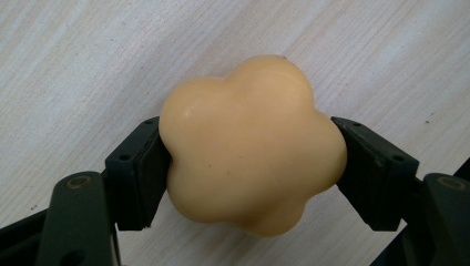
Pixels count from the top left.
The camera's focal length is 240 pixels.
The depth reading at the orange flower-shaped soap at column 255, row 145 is 7.2 centimeters.
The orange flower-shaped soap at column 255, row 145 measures 5.9 centimeters across.
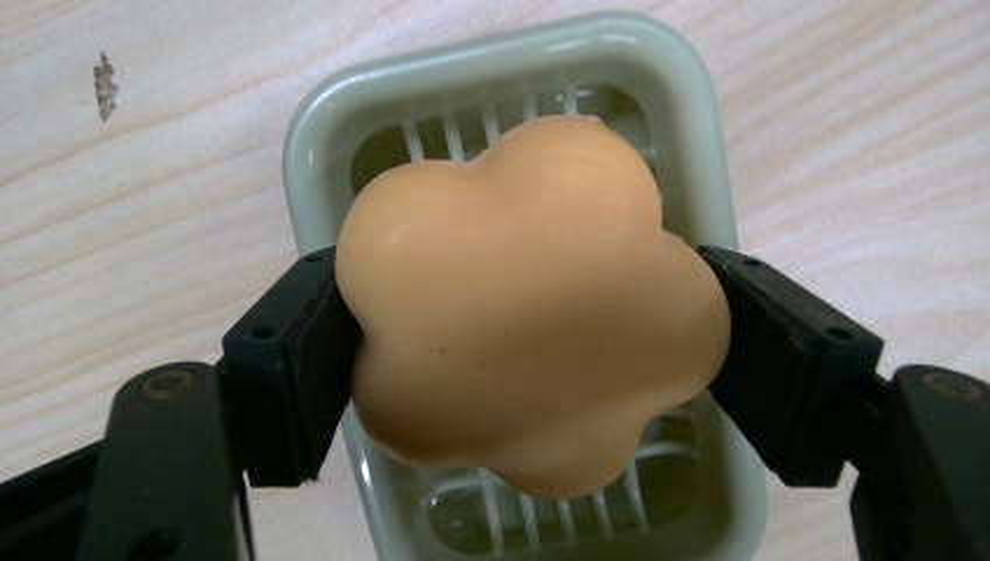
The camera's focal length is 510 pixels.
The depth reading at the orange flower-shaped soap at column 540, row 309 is 7.2 centimeters.
